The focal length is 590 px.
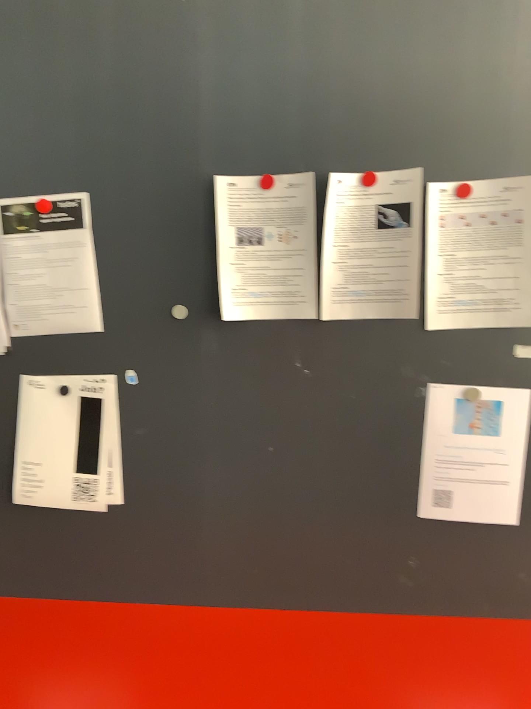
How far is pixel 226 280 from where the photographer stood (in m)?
1.25

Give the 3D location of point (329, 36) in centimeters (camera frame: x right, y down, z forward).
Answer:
(13, -62, 118)

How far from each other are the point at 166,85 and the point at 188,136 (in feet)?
0.36

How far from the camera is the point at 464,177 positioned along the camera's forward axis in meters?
1.21

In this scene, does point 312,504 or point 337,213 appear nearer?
point 337,213

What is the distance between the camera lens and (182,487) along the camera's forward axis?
52.4 inches

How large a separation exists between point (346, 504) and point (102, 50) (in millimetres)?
1093

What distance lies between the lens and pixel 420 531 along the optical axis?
4.29 ft

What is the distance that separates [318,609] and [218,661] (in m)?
0.28

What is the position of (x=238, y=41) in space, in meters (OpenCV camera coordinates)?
(-0.05, -0.62, 1.20)

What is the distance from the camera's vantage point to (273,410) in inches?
50.9

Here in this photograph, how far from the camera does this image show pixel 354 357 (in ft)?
4.16

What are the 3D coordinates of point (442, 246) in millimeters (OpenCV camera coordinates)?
(368, -207, 1221)

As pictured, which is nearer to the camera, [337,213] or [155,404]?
[337,213]

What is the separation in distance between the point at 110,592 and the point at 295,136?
1096 mm

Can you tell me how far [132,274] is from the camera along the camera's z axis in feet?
4.18

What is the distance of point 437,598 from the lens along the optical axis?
1322 mm

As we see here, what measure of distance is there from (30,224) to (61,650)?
2.90 feet

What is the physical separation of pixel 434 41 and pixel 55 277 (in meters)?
0.92

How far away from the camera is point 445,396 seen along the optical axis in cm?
126
